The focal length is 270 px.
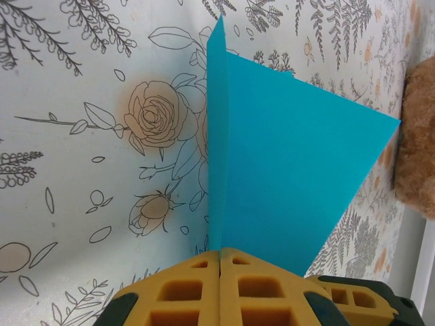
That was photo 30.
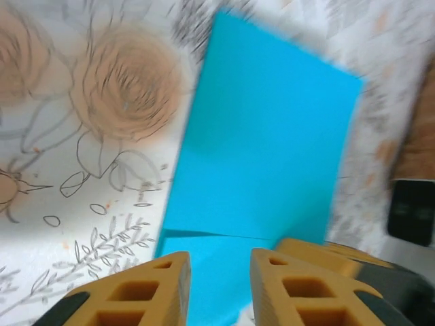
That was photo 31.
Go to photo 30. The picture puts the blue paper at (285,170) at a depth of 11.1 centimetres.
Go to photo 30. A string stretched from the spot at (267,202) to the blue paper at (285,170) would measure 1.6 centimetres.
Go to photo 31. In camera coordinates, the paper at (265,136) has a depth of 13.9 centimetres.
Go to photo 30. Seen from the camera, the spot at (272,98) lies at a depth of 10.5 centimetres.
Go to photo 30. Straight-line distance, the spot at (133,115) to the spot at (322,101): 7.1 centimetres.
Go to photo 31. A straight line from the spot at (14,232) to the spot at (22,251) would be 0.8 centimetres long.
